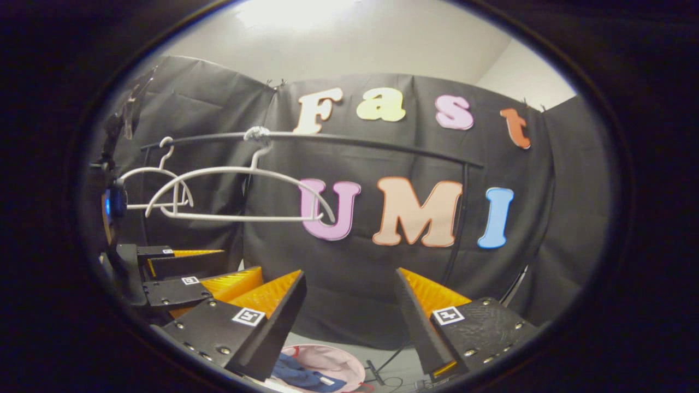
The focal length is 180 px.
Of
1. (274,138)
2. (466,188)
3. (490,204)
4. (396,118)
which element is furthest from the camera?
(396,118)

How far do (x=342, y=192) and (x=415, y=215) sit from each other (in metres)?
0.312

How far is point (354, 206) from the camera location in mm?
692

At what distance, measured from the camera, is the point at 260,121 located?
84.4 centimetres

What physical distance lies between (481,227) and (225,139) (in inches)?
34.98

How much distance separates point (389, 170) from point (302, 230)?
0.475 meters

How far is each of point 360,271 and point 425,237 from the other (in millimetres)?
313

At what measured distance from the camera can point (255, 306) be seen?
74 mm

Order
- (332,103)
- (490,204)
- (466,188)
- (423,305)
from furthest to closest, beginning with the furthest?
(332,103) → (490,204) → (466,188) → (423,305)

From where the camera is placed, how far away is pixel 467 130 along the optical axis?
0.575 meters

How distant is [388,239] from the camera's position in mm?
661

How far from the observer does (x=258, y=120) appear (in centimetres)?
83.0

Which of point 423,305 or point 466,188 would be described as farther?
point 466,188

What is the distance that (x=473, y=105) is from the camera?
55.8 cm

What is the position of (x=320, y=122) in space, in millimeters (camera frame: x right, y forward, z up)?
(-149, 764, 441)

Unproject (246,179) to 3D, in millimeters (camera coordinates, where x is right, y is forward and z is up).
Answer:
(-592, 838, 137)

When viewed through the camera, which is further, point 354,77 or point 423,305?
point 354,77

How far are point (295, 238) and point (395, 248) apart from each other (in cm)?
45.1

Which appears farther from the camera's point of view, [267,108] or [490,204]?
[267,108]

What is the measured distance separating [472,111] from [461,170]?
0.372m

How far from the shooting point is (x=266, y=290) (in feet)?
0.331

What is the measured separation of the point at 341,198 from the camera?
27.59 inches

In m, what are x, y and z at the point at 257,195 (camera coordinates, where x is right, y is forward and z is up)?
(-0.503, 0.832, 0.037)
